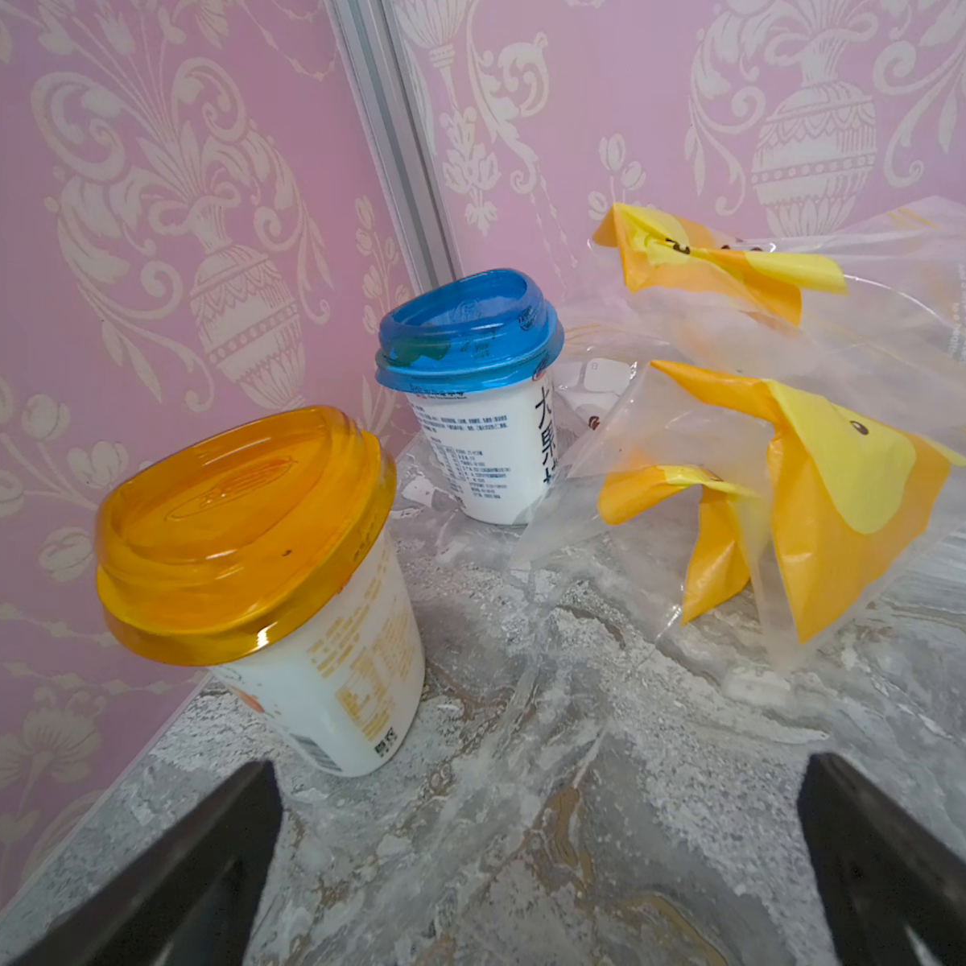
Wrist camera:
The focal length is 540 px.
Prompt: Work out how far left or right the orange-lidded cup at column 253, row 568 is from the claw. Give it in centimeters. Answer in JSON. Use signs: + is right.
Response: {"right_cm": -7.8}

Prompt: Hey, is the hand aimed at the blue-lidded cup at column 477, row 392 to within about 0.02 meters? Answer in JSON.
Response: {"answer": false}

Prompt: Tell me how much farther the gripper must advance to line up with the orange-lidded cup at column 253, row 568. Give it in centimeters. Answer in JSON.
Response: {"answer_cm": 5.7}

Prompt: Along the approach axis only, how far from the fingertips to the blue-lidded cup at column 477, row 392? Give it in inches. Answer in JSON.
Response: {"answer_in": 6.9}

